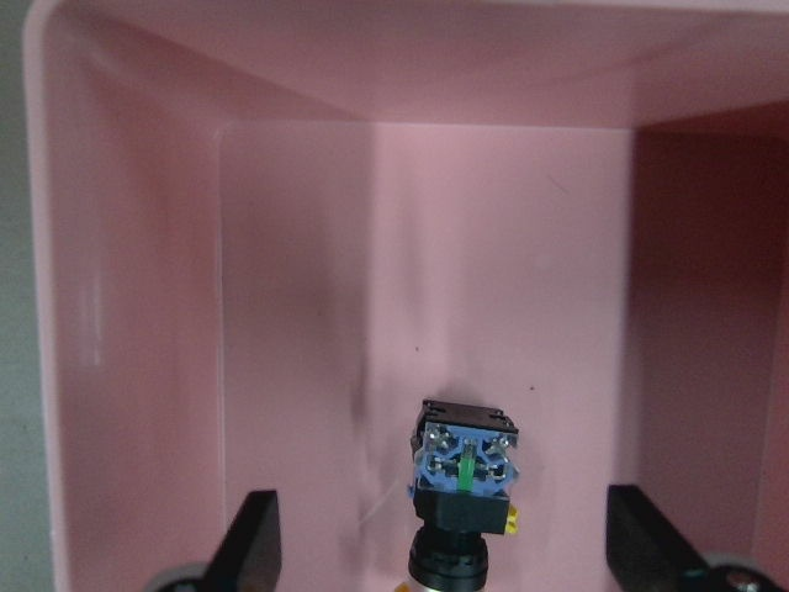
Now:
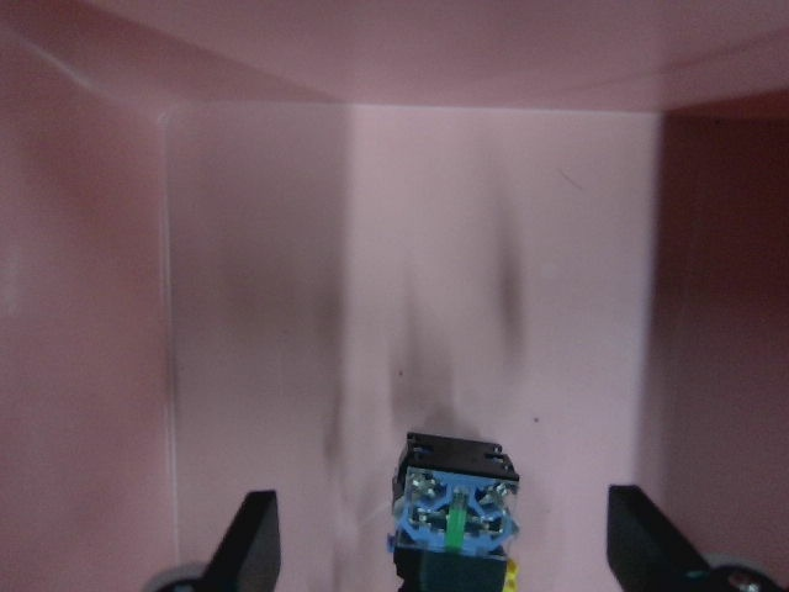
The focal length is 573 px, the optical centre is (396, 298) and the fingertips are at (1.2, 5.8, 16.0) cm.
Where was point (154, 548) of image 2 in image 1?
[205, 503]
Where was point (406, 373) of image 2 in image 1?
[422, 349]
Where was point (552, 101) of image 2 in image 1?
[543, 120]
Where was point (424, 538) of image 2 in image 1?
[440, 482]
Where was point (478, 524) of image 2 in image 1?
[484, 471]
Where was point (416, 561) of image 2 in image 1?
[433, 502]
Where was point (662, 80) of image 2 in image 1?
[633, 101]
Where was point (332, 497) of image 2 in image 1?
[358, 456]
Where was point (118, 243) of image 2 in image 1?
[184, 239]
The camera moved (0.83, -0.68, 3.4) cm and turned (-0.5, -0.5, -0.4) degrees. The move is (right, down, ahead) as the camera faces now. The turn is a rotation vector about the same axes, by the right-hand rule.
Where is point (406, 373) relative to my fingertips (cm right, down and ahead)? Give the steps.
In image 1: (422, 349)
Lens distortion: small
Corrected for the turn = (422, 349) rotated by (0.5, 0.5, 0.4) degrees = (427, 344)
Disparity in y = 344 - 373 = -29 px
Pixels from centre = 344 - 298 = 46 px
Depth = (focal length × move down - pixels from centre × move ahead) / disparity = (573 × (-0.68) - 46 × 3.4) / (-29) = (-389.64 - 156.4) / (-29) = -546.04 / (-29) = 18.8 cm
Right of the camera = (x - centre x) × depth / focal length = (406 - 396) × 18.8 / 573 = 0.3 cm
Down from the camera = (y - centre y) × depth / focal length = (373 - 298) × 18.8 / 573 = 2.5 cm
Offset = (right, down, depth) - fingertips = (0.3, 2.5, 18.8) - (1.2, 5.8, 16.0) = (-0.9, -3.3, 2.8) cm
Between the fingers? no
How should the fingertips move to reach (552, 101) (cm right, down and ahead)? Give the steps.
In image 1: (543, 120)
Lens distortion: small
Corrected for the turn = (543, 120) rotated by (0.5, 0.5, 0.4) degrees = (550, 115)
Disparity in y = 115 - 101 = 14 px
Pixels from centre = 115 - 298 = -183 px
Depth = (focal length × move down - pixels from centre × move ahead) / disparity = (573 × (-0.68) - (-183) × 3.4) / 14 = (-389.64 - (-622.2)) / 14 = 232.56 / 14 = 16.6 cm
Right of the camera = (x - centre x) × depth / focal length = (552 - 396) × 16.6 / 573 = 4.5 cm
Down from the camera = (y - centre y) × depth / focal length = (101 - 298) × 16.6 / 573 = -5.7 cm
Offset = (right, down, depth) - fingertips = (4.5, -5.7, 16.6) - (1.2, 5.8, 16.0) = (3.3, -11.5, 0.6) cm
Between the fingers? no
